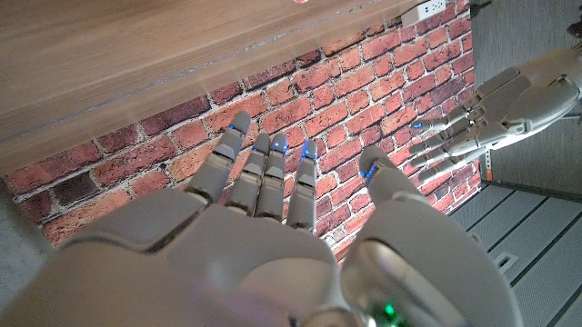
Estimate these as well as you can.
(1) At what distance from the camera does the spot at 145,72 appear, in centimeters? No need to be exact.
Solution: around 28 centimeters
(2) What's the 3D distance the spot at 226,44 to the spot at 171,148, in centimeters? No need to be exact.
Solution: around 40 centimeters
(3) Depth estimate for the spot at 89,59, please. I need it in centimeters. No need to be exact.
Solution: around 20 centimeters
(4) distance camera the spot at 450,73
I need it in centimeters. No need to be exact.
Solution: around 91 centimeters
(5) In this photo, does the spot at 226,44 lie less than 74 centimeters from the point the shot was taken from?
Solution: yes
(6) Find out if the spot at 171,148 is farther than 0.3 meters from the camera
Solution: yes
